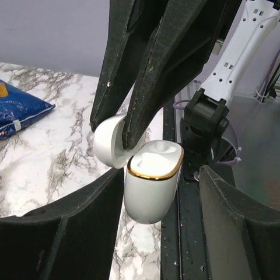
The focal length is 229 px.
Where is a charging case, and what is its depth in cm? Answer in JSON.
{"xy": [152, 189], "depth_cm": 9.4}
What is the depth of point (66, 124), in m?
0.527
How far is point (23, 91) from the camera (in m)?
0.531
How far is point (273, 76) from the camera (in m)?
0.708
